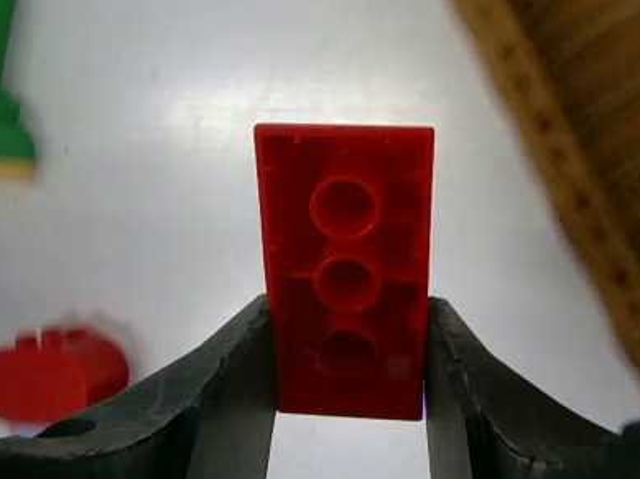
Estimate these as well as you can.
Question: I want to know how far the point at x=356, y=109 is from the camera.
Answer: 28.2 cm, roughly.

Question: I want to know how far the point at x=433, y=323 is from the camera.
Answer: 12.5 cm, roughly.

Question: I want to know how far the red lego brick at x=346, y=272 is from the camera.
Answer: 13.2 cm, roughly.

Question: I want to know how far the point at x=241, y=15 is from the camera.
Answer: 29.9 cm, roughly.

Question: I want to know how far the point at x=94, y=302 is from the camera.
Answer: 33.8 cm, roughly.

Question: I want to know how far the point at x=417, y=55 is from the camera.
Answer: 27.1 cm, roughly.

